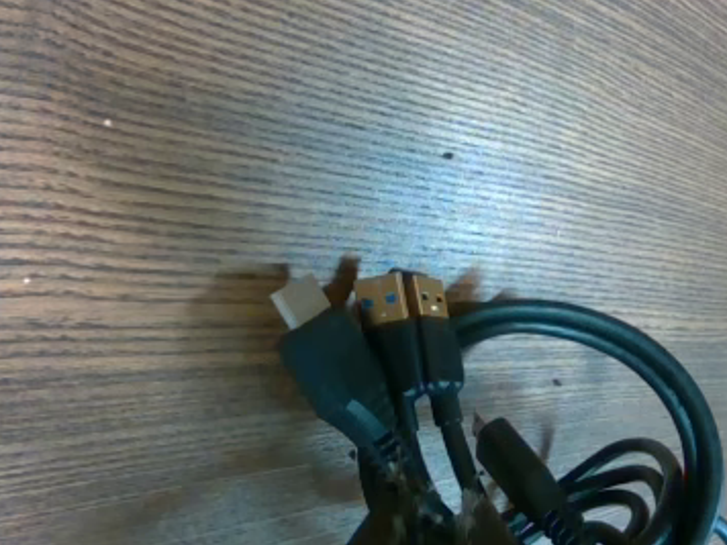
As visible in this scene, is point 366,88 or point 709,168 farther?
point 709,168

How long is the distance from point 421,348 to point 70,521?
85 millimetres

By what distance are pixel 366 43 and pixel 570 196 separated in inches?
3.62

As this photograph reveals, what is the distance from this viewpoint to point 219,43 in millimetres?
138

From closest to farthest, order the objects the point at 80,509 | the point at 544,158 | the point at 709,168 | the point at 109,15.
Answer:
the point at 109,15 < the point at 80,509 < the point at 544,158 < the point at 709,168

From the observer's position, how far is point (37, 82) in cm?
12.3

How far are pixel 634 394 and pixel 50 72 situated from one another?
0.243m

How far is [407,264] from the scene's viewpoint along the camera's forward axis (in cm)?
18.1

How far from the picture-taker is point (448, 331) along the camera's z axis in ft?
0.535

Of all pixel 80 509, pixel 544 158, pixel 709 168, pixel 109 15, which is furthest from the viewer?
pixel 709 168

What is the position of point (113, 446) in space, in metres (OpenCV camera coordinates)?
(-0.053, 0.038, 0.149)

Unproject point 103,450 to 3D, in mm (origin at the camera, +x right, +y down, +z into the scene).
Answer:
(-55, 38, 148)

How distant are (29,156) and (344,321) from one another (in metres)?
0.069

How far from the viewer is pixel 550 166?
0.663 feet

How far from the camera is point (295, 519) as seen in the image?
183 millimetres

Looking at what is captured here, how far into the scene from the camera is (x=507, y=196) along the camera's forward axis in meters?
0.195

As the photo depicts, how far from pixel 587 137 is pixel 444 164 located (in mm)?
60

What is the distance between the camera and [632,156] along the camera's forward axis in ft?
0.737

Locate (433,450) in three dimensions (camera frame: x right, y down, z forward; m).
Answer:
(0.020, 0.050, 0.186)

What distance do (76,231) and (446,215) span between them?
9.3 cm

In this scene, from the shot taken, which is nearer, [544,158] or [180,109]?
[180,109]

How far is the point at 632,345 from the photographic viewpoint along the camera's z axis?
7.25 inches

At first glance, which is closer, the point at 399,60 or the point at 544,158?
the point at 399,60
